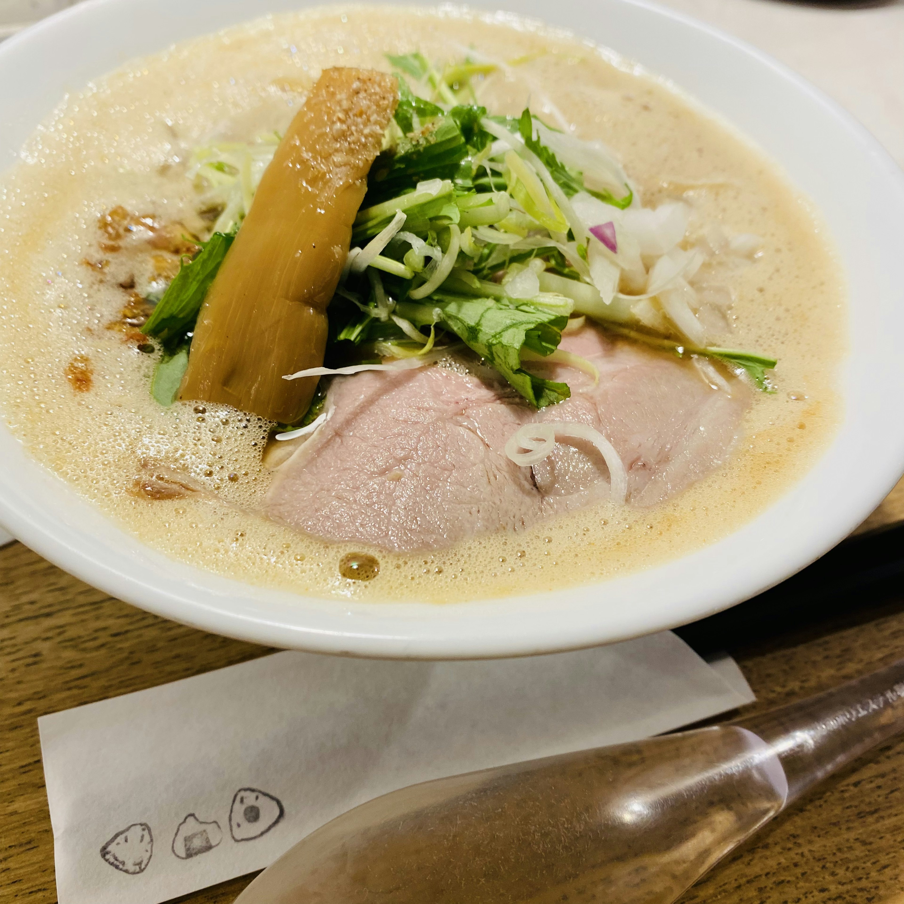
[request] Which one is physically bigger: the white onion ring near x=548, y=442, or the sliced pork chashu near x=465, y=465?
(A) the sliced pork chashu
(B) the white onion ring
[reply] A
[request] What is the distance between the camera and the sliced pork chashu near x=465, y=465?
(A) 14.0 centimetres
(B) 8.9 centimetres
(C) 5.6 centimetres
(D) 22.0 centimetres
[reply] D
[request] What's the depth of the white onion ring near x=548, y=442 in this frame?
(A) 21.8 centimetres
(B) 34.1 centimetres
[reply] A
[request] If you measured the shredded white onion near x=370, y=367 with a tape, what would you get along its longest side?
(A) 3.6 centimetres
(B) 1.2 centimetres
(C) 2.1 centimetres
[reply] A
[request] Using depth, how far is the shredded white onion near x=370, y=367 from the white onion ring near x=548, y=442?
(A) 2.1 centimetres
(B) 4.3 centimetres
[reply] B
